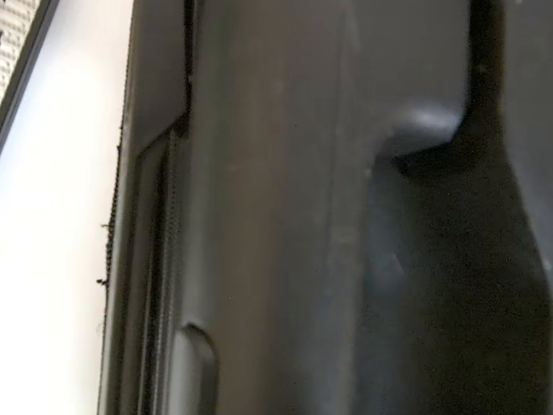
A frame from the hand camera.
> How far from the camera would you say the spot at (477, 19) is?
9.0 cm
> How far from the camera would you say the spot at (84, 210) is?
24.0 cm
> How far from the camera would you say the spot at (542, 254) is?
8.7 cm
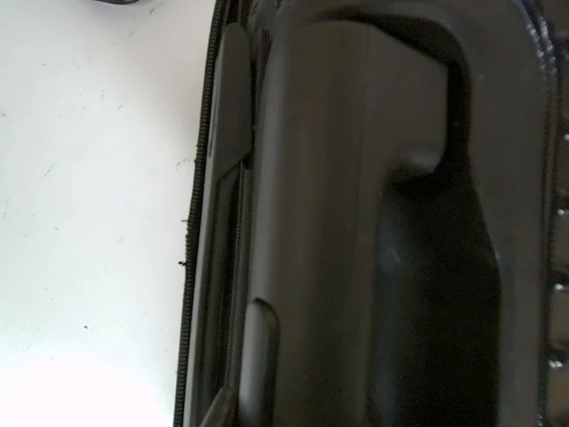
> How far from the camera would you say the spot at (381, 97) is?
7.3 cm
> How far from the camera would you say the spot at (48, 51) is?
21.0 cm
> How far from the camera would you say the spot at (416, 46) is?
8.0 cm
